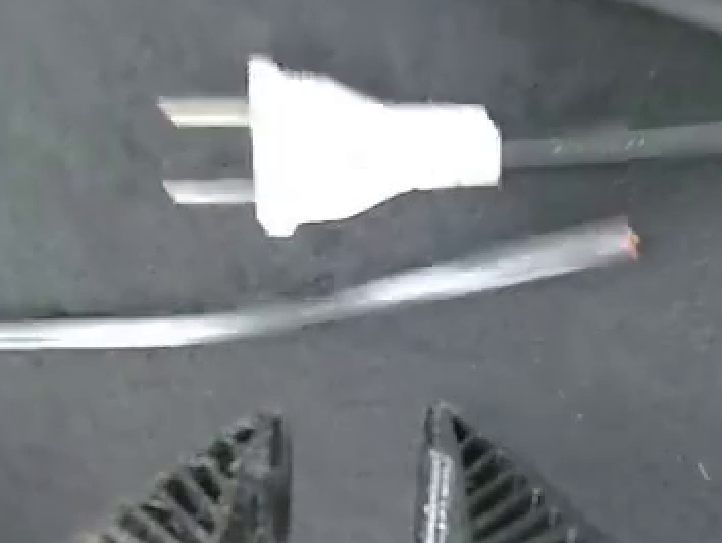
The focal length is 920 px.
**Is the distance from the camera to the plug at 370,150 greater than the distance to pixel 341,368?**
No.

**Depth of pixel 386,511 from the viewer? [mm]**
About 188 mm from the camera.

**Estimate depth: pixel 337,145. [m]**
Roughly 0.150 m.

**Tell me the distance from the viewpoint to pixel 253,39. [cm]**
The camera is 15.2 cm from pixel 253,39.

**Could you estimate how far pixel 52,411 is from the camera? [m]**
Roughly 0.184 m from the viewpoint.

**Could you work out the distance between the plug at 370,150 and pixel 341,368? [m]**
Looks like 0.046 m.

